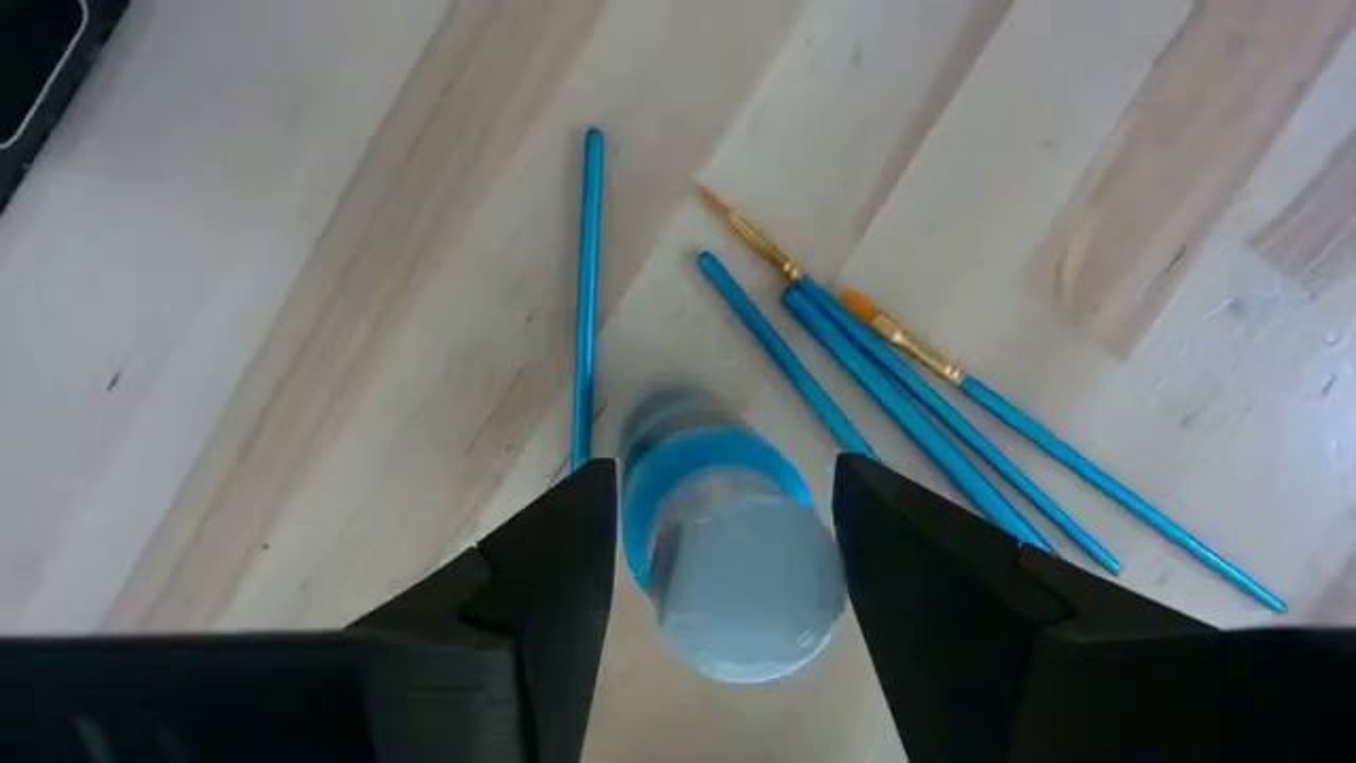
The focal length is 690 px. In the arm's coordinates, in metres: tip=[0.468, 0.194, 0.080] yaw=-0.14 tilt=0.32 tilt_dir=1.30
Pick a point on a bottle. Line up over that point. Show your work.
Bottle: at (732, 549)
Going straight down, the gripper lands at: (741, 493)
Gap right in the picture ≈ -0.004 m
Gap up in the picture ≈ -0.004 m
Picture right, in the arm's axes = (cos(yaw), sin(yaw)) = (cos(-0.14), sin(-0.14)) = (0.990, -0.140)
Picture up, in the arm's axes = (-sin(yaw), cos(yaw)) = (0.140, 0.990)
Move = gap right × picture right + gap up × picture up = -0.004 × (0.990, -0.140) + (-0.004) × (0.140, 0.990) = (-0.005, -0.003) m
Target = tip + move = (0.468, 0.194) + (-0.005, -0.003) = (0.463, 0.191) m
Length of the move = √((-0.005)² + (-0.003)²) = 0.006 m
Lined up already (within 0.02 m)? 0.006 < 0.02, so yes
